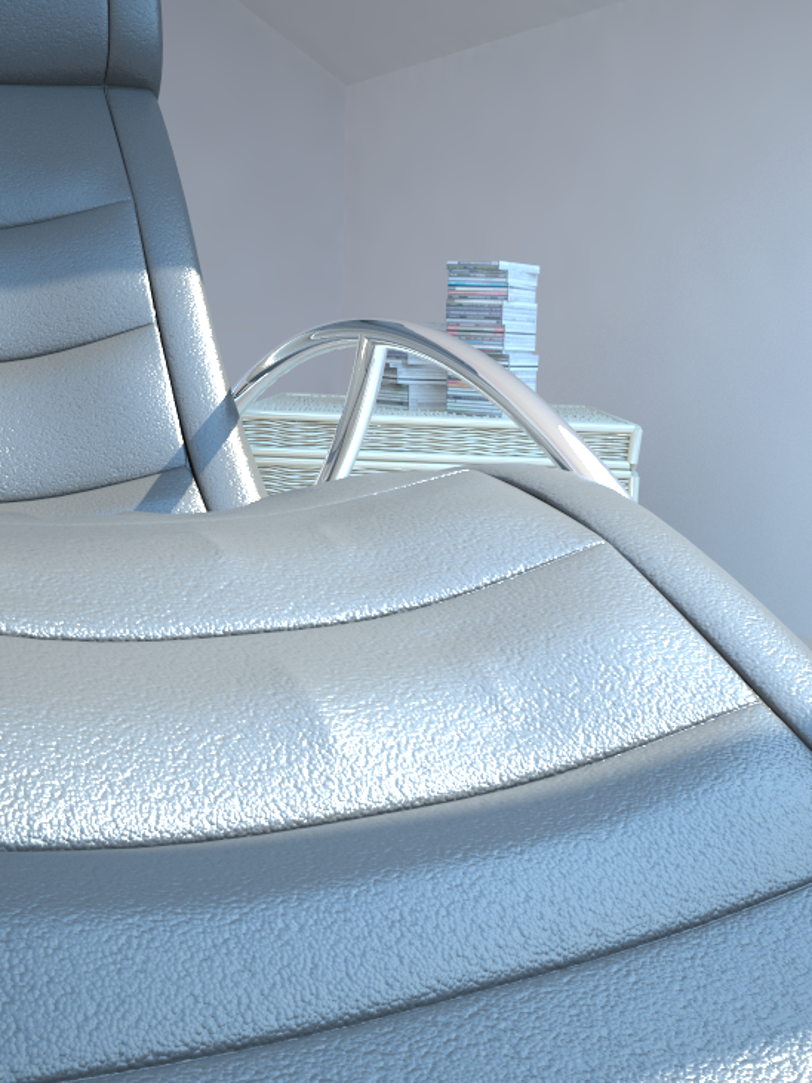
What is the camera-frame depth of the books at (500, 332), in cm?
258.1
